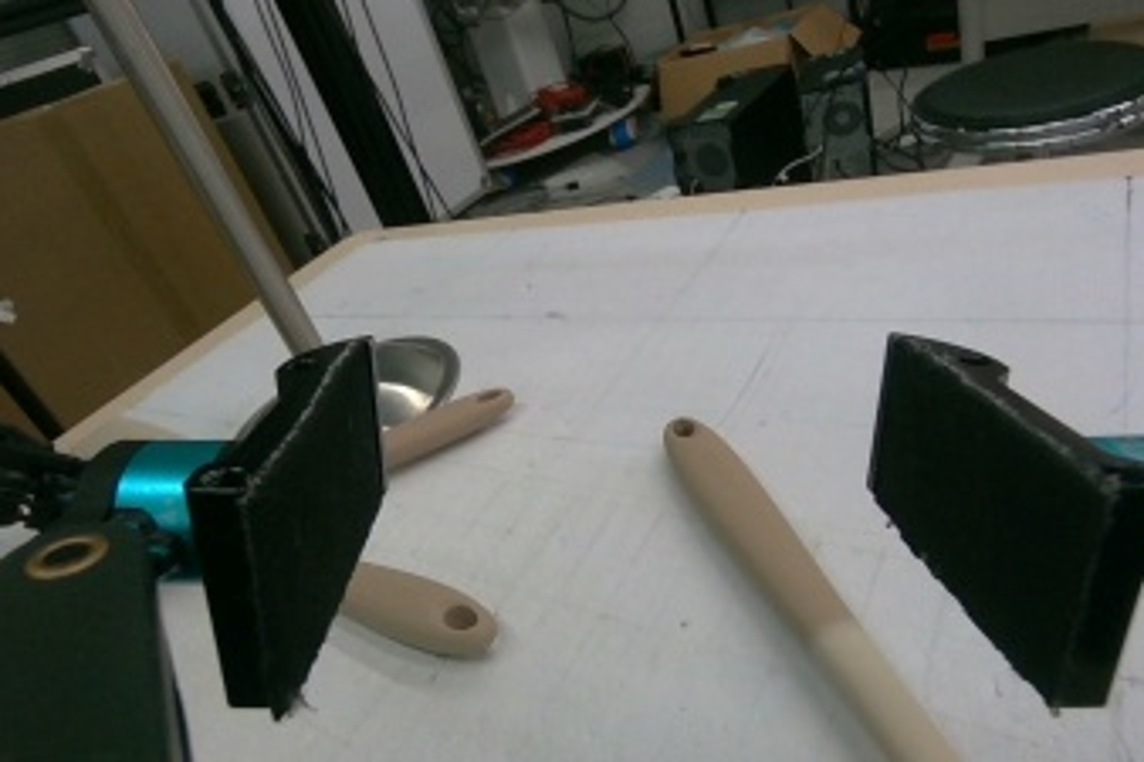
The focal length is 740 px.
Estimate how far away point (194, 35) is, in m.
2.19
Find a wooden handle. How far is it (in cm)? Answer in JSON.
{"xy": [732, 499], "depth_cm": 24.5}
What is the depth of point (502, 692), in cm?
23.2
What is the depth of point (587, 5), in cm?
348.8
